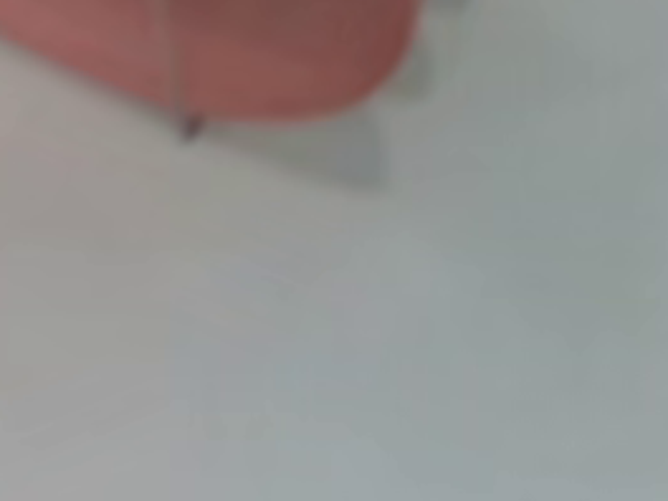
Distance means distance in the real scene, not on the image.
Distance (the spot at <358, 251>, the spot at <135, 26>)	101mm
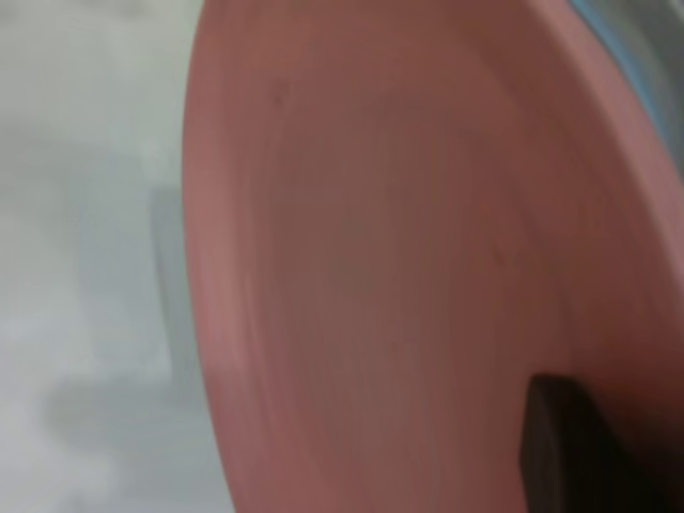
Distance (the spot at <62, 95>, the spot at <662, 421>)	330mm
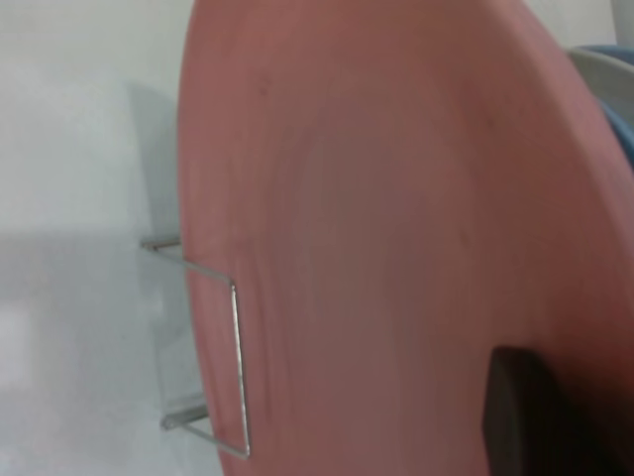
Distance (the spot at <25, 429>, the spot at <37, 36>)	175mm
